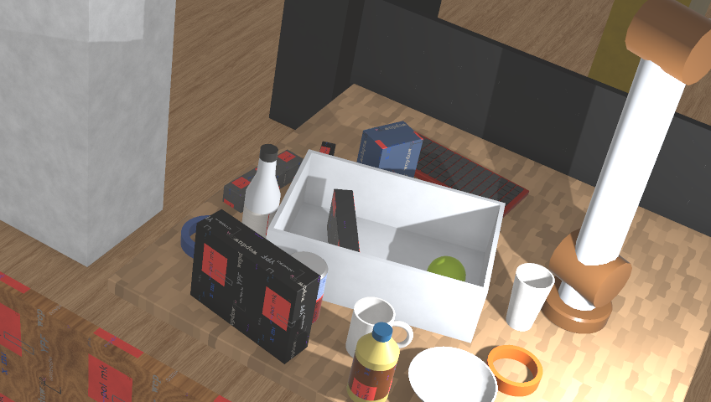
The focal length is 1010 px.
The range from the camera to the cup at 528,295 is 5.6 feet.
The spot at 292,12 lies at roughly 11.0 feet from the camera.
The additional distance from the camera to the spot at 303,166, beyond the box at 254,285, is 0.9 feet.
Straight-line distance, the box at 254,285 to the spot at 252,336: 0.3 feet.
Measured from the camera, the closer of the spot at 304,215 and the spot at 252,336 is the spot at 252,336.
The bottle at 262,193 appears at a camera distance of 5.6 feet.
